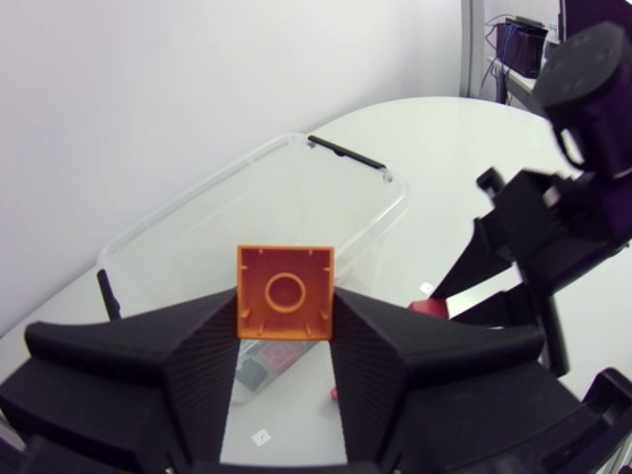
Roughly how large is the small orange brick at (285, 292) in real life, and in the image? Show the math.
Actual size ~ 3.2 cm
Edge pixels: (237, 292), (332, 292)
Size in the image = 332 - 237 = 95 px
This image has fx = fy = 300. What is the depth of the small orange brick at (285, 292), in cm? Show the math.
Distance = focal length * actual size / size in the image = 300 * 3.2 / 95 = 10.1 cm
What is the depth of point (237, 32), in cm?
50.8
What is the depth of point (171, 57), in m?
0.461
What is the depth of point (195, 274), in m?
0.358
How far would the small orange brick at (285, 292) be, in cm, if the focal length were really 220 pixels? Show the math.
Distance = focal length * actual size / size in the image = 220 * 3.2 / 95 = 7.4 cm
